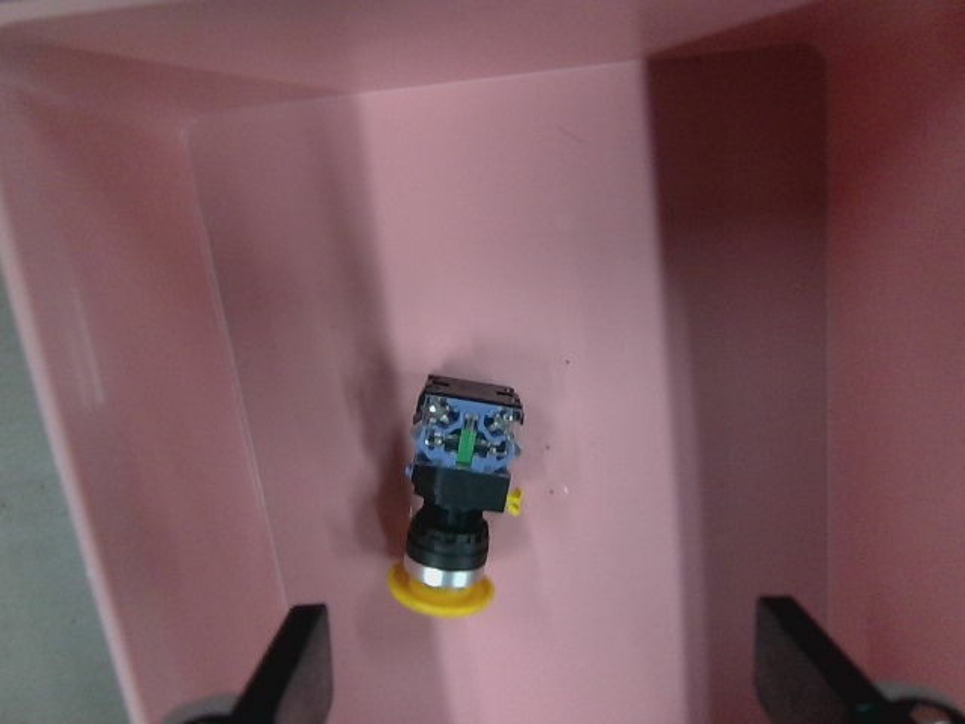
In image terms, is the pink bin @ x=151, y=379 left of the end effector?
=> Yep
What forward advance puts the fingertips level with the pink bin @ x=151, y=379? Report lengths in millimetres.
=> 36 mm
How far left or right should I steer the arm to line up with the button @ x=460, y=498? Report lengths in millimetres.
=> 21 mm left
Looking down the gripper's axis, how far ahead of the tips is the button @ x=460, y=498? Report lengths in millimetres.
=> 74 mm
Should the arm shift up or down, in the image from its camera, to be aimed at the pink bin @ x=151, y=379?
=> Up
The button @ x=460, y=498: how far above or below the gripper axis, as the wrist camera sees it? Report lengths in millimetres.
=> 5 mm up
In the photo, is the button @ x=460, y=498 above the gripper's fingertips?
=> Yep
